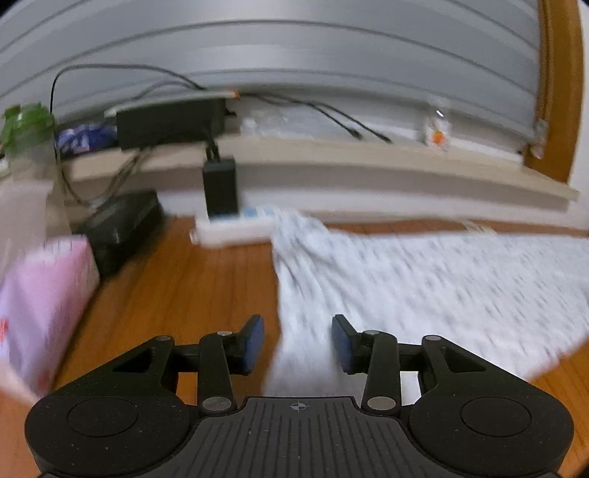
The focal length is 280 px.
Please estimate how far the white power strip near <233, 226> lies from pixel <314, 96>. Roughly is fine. 24 cm
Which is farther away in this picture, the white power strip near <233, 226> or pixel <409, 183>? pixel <409, 183>
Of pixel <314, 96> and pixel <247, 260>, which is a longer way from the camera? pixel <314, 96>
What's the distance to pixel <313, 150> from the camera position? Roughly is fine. 33 cm
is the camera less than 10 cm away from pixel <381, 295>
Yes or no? no
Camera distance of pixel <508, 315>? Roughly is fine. 20 cm
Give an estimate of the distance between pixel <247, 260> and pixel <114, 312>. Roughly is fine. 15 cm
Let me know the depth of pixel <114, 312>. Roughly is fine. 21 cm
